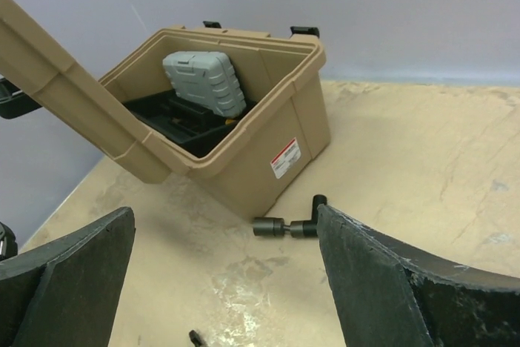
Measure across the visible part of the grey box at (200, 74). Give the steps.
Actual size ≈ 12.4 cm
Endpoints: (192, 51), (215, 114)
Size in pixels = √((215 - 192)² + (114 - 51)²) = 67 px
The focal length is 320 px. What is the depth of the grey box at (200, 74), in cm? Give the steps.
Distance = focal length × actual size / size in pixels = 320 × 12.4 / 67 = 59.2 cm
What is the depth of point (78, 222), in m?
0.693
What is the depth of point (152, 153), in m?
0.316
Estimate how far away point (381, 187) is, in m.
0.443
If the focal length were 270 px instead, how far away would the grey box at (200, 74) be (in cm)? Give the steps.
Distance = focal length × actual size / size in pixels = 270 × 12.4 / 67 = 50.0 cm
